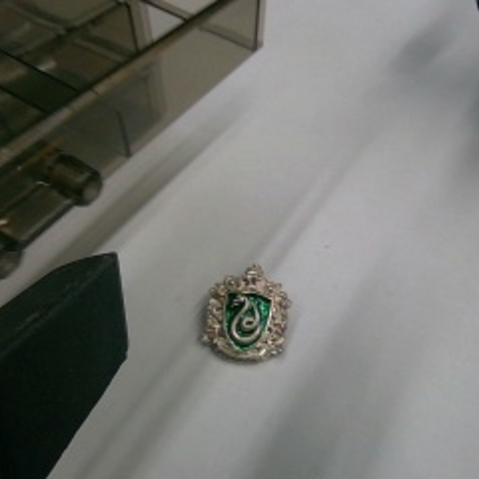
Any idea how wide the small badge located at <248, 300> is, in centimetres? 3.3 centimetres, roughly.
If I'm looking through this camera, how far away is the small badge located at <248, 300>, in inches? I'd say 7.0 inches.
